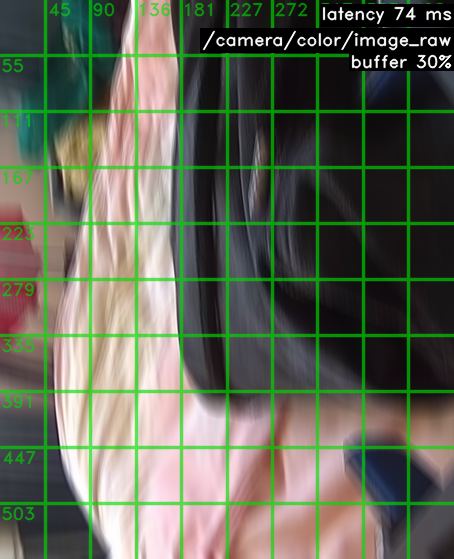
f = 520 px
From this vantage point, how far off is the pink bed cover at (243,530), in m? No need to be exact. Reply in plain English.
The pink bed cover at (243,530) is at a depth of 0.3 m.
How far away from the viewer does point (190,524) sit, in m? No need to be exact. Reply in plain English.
The camera depth at point (190,524) is 0.3 m.
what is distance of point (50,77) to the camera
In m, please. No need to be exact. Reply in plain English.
The camera depth at point (50,77) is 1.6 m.
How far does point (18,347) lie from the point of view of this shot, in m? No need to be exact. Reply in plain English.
The camera is separated from point (18,347) by 1.3 m.
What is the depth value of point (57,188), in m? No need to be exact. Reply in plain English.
From the viewpoint of this photo, point (57,188) is 1.6 m away.
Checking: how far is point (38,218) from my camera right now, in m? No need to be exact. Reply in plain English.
Along the camera's viewing axis, point (38,218) is 1.8 m out.
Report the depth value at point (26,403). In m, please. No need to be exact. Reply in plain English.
The camera is separated from point (26,403) by 1.8 m.
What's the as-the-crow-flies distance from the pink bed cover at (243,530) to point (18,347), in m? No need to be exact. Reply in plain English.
Going straight from the pink bed cover at (243,530) to point (18,347) covers 1.2 m.
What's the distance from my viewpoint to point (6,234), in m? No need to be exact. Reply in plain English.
Point (6,234) has a depth from the camera of 1.4 m.
